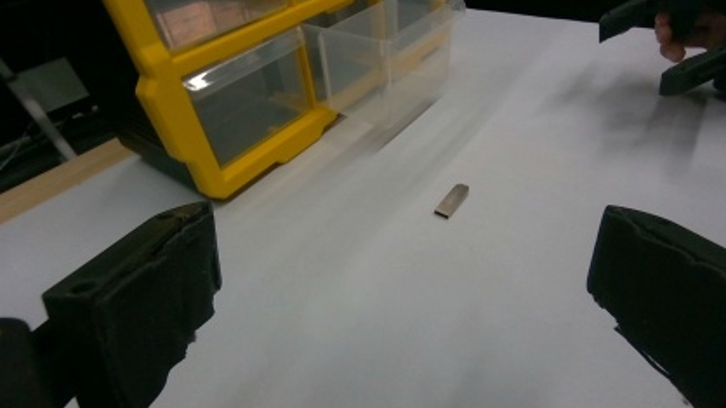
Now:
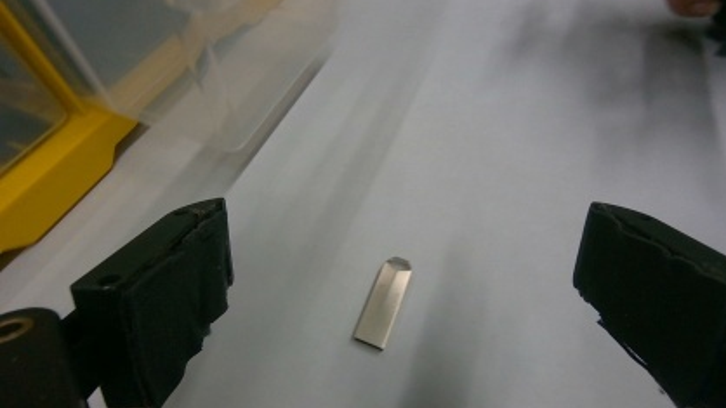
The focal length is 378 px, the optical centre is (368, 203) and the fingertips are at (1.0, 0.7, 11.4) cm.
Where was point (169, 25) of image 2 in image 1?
[376, 63]
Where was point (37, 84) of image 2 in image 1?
[302, 94]
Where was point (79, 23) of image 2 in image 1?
[335, 65]
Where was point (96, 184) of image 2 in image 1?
[311, 144]
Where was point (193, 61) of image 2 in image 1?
[382, 82]
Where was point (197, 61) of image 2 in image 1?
[383, 81]
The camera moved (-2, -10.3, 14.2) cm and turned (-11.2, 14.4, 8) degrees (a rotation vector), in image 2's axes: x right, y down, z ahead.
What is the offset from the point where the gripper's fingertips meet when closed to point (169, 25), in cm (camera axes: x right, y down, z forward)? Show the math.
Same point in image 1: (376, 63)
Lens distortion: small
With the camera's turn undone = (376, 63) rotated by (11.2, -14.4, -8) degrees = (247, -29)
Parallax in x = 247 − 169 = 78 px
Pixels from centre = 247 − 368 = -121 px
Depth = (focal length × move right − pixels from centre × move ahead) ÷ parallax = (378 × (-2) − (-121) × 14.2) ÷ 78 = (-756 − (-1718.2)) ÷ 78 = 962.2 ÷ 78 = 12.3 cm
Right of the camera = (x − centre x) × depth ÷ focal length = (169 − 368) × 12.3 ÷ 378 = -6.5 cm
Down from the camera = (y − centre y) × depth ÷ focal length = (25 − 203) × 12.3 ÷ 378 = -5.8 cm
From the fingertips = (right, down, depth) − fingertips = (-6.5, -5.8, 12.3) − (1.0, 0.7, 11.4) = (-7.5, -6.5, 0.9) cm
Would closing now pinch that exact spot? no
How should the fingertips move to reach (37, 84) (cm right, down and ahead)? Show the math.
Same point in image 1: (302, 94)
Lens distortion: small
With the camera's turn undone = (302, 94) rotated by (11.2, -14.4, -8) degrees = (163, 13)
Parallax in x = 163 − 37 = 126 px
Pixels from centre = 163 − 368 = -205 px
Depth = (focal length × move right − pixels from centre × move ahead) ÷ parallax = (378 × (-2) − (-205) × 14.2) ÷ 126 = (-756 − (-2911)) ÷ 126 = 2155 ÷ 126 = 17.1 cm
Right of the camera ≈ -15.1 cm
Down from the camera ≈ -5.5 cm
From the fingertips = (right, down, depth) − fingertips = (-15.1, -5.5, 17.1) − (1.0, 0.7, 11.4) = (-16.1, -6.2, 5.7) cm
Would closing now pinch that exact spot? no
